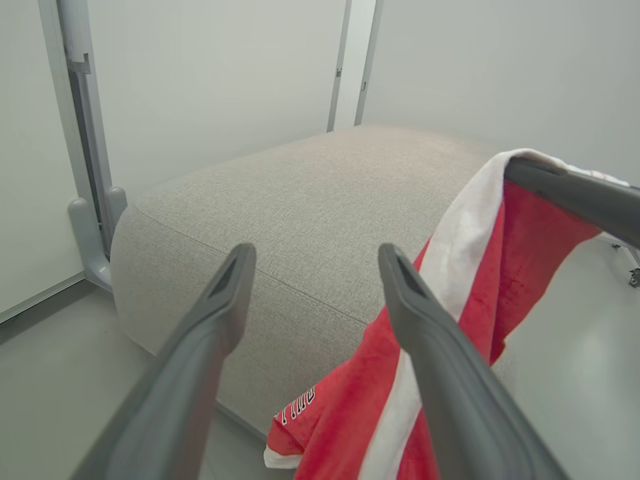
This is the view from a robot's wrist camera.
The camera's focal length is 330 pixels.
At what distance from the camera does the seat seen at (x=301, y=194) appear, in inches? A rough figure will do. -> Approximately 18 inches.
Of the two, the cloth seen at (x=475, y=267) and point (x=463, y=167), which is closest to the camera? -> The cloth seen at (x=475, y=267) is nearer.
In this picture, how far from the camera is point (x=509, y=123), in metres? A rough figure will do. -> Its depth is about 1.12 metres.
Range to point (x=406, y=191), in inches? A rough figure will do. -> Its depth is about 20 inches.
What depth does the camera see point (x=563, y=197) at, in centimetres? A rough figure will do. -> It's roughly 14 centimetres from the lens.
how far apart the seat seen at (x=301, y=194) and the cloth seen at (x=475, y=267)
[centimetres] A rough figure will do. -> 34 centimetres
